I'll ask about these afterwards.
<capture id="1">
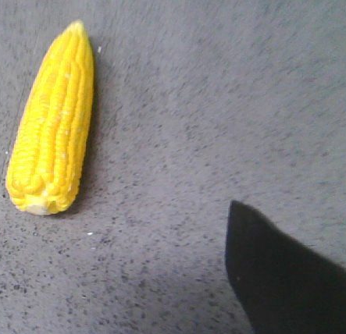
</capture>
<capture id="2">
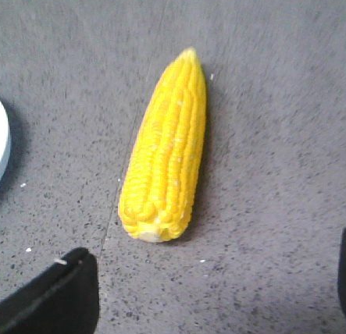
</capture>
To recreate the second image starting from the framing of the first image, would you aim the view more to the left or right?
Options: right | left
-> left
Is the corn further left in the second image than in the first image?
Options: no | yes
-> no
